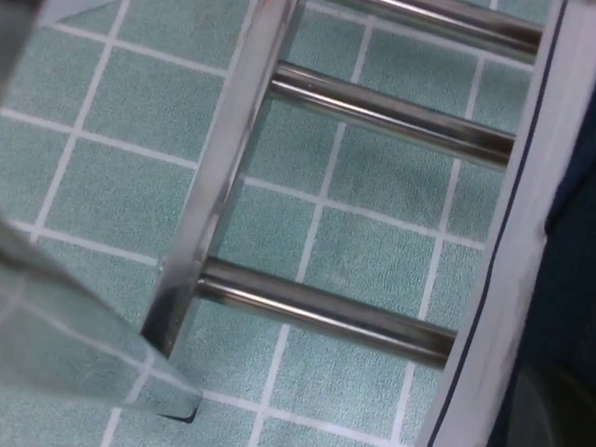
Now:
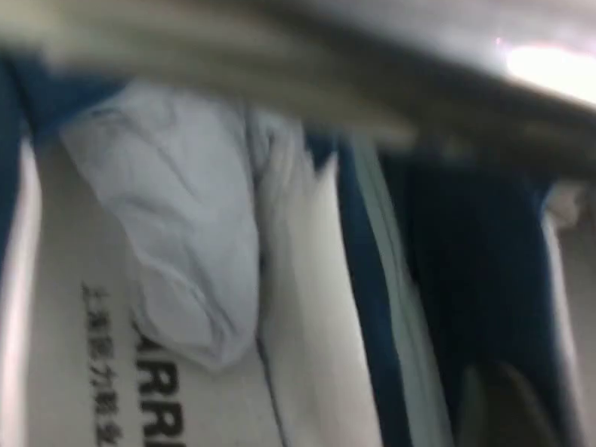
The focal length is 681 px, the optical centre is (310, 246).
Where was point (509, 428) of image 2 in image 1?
on the gripper
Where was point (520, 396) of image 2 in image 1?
on the gripper
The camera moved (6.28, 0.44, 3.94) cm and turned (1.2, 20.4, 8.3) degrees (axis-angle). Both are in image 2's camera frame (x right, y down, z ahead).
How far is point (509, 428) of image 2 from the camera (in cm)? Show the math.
In image 1: it moves with the camera, so can't triangulate
Depth by eye ~ 9.5 cm
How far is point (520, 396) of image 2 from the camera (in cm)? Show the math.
In image 1: it moves with the camera, so can't triangulate
Depth by eye ~ 10.1 cm
